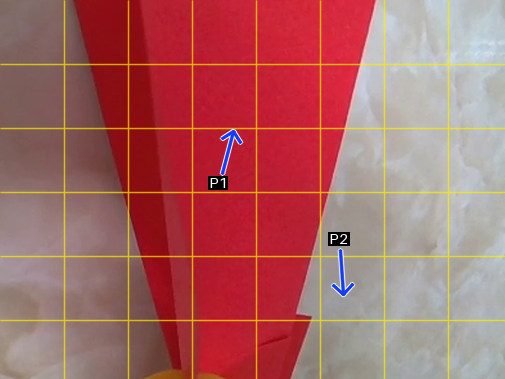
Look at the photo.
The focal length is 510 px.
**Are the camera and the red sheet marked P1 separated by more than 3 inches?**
Yes

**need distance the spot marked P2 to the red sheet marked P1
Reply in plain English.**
Best guess: 4.1 inches.

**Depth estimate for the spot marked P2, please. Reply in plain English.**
Approximately 9.0 inches.

